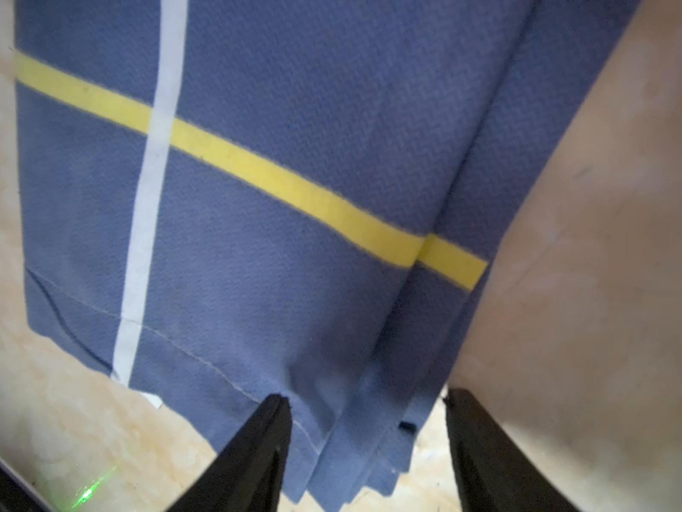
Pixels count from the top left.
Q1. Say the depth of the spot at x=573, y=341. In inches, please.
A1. 3.0 inches

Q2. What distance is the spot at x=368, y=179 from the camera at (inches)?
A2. 2.9 inches

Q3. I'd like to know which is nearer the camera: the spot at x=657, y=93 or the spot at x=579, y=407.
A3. the spot at x=657, y=93

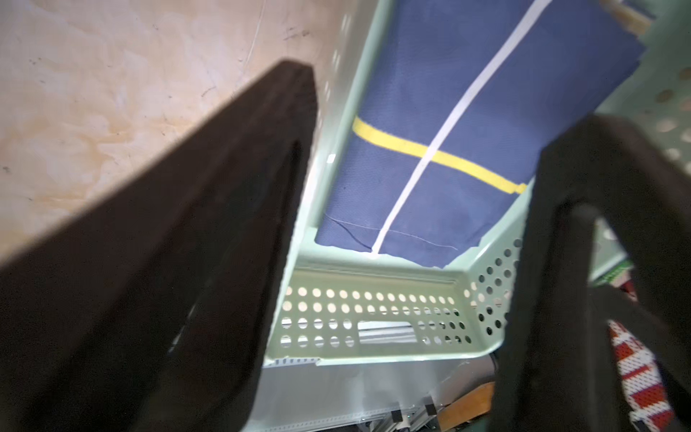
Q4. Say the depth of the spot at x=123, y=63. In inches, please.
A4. 6.6 inches

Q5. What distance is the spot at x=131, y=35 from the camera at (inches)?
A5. 6.7 inches

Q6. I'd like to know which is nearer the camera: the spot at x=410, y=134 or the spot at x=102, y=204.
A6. the spot at x=102, y=204

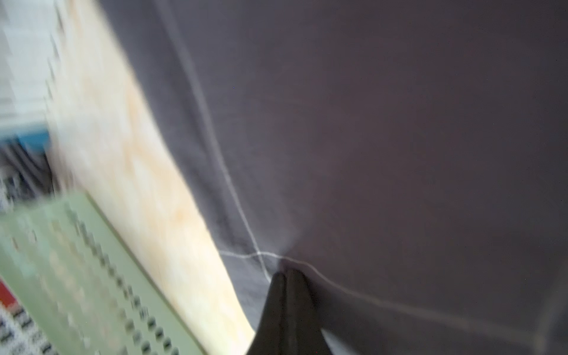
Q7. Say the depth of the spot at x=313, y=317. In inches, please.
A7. 2.6 inches

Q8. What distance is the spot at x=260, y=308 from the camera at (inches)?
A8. 5.1 inches

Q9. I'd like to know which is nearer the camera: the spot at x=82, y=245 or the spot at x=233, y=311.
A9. the spot at x=233, y=311

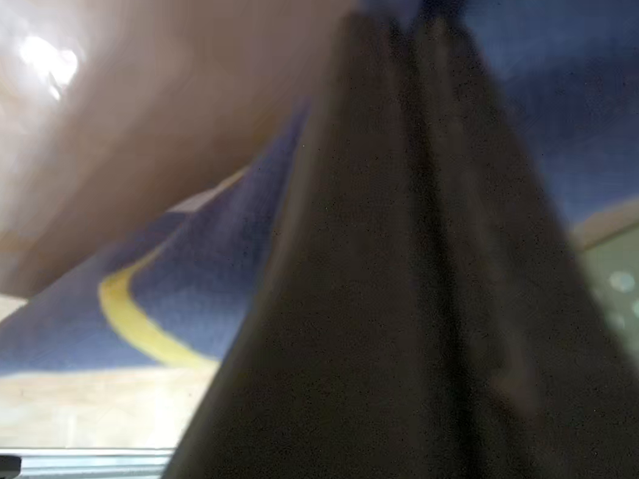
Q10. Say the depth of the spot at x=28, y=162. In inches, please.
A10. 3.8 inches

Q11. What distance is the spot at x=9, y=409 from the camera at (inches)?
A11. 7.4 inches

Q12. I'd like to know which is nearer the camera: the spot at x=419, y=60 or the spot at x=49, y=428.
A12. the spot at x=419, y=60

